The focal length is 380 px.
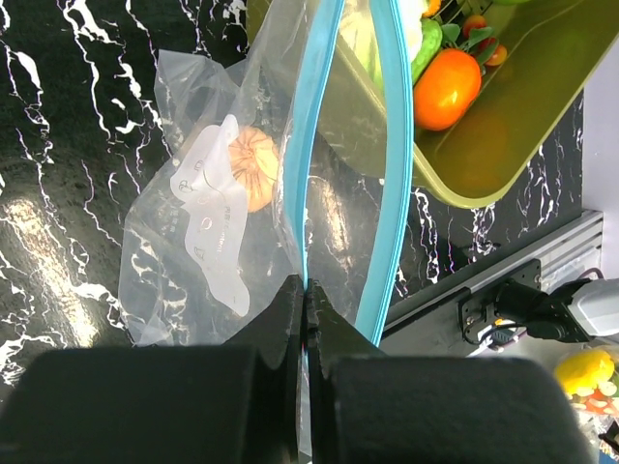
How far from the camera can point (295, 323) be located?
0.096m

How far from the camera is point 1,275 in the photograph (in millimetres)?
310

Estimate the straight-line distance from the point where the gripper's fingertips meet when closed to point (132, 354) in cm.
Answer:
11.6

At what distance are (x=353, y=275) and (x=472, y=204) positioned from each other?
0.205 metres

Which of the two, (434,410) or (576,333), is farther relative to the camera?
(576,333)

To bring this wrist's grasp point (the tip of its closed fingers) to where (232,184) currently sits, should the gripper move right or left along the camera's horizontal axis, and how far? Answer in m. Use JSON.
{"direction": "left", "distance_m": 0.071}

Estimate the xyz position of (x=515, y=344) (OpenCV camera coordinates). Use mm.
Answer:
(377, 202, 691)

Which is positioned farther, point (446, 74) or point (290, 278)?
point (446, 74)

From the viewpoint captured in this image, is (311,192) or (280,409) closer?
(280,409)

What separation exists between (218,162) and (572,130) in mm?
623

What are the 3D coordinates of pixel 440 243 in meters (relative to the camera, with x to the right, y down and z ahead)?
(0.188, 0.011, 0.547)

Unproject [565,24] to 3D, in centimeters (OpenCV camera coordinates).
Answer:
(27.8, -23.1, 40.8)

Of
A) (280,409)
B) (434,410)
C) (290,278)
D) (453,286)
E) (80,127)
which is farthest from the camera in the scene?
(453,286)

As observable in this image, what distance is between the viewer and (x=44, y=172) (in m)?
0.310

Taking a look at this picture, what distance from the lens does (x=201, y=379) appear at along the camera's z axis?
3.3cm

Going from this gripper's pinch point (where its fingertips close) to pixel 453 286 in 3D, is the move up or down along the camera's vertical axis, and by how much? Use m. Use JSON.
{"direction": "down", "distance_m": 0.060}

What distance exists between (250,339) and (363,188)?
393mm

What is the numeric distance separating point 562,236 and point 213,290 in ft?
2.139

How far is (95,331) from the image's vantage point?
0.353m

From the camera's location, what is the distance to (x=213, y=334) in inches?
15.07

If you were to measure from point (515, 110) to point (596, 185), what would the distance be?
1.616ft

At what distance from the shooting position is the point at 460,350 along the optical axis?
0.619 metres

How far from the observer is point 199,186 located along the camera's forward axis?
1.134ft

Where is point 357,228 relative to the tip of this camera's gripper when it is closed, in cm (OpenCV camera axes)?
(6.0, -2.8, 32.4)

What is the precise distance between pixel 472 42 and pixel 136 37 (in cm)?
35.5

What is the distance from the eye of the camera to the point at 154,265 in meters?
0.361

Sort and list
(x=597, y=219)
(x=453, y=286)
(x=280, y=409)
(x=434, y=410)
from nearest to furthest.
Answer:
(x=434, y=410)
(x=280, y=409)
(x=453, y=286)
(x=597, y=219)
